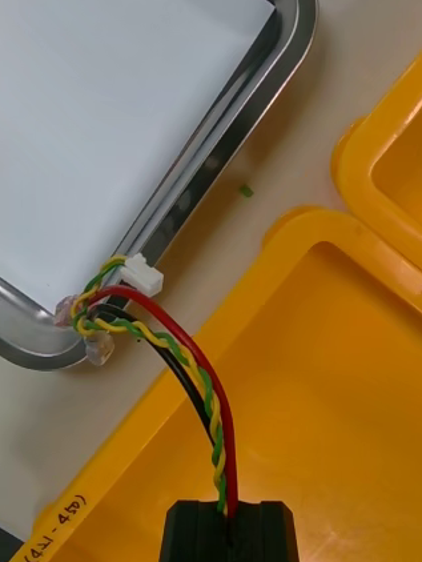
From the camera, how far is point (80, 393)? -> ~34 centimeters
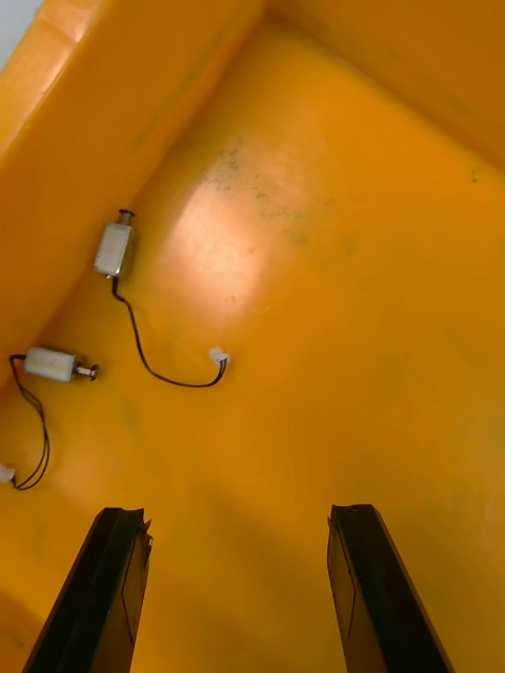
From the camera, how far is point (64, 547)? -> ~18 centimeters
